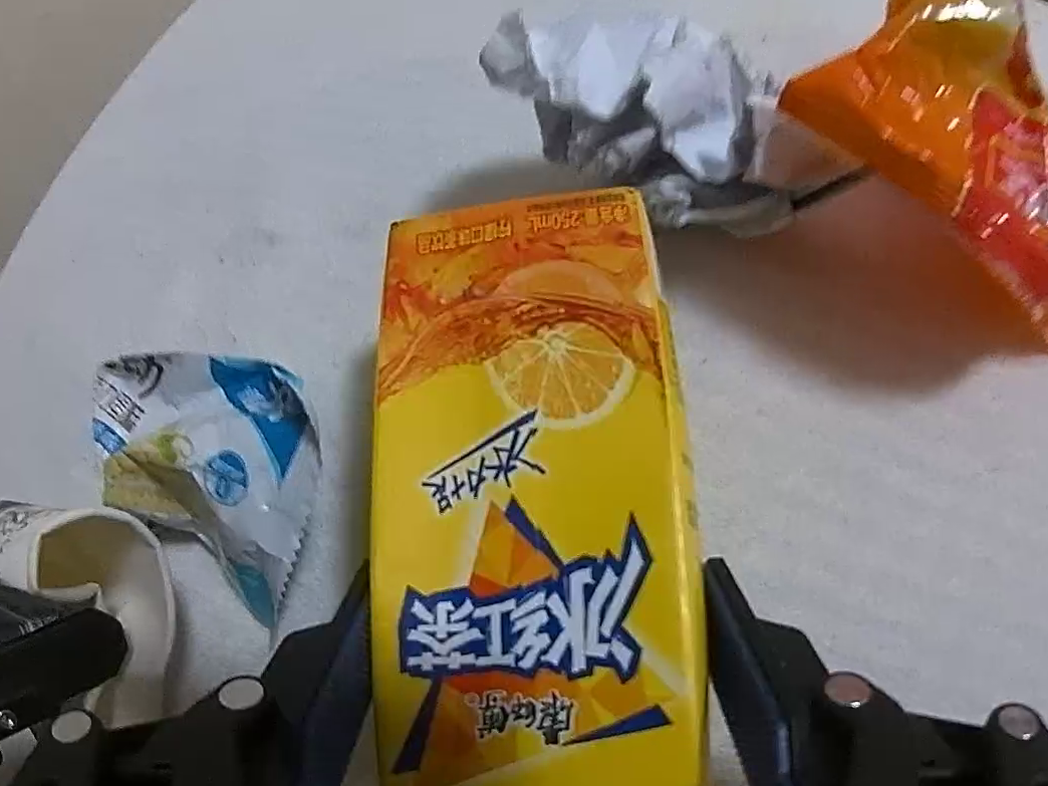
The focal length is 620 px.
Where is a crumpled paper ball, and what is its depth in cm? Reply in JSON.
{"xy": [630, 95], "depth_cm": 12.8}
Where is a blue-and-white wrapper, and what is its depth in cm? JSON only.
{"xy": [217, 429], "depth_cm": 12.9}
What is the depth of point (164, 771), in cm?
6.1
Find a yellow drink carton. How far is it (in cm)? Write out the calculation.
Location: (529, 438)
Edge pixels: (368, 548), (698, 534)
Size in pixels = sqrt((698 - 368)**2 + (548 - 534)**2) = 330 px
Physical size ~ 5.7 cm
Depth = focal length * physical size / size in pixels = 620 * 5.7 / 330 = 10.7 cm
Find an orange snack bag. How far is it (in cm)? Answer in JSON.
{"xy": [961, 158], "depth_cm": 10.4}
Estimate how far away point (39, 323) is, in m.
0.21
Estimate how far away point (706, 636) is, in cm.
9.9
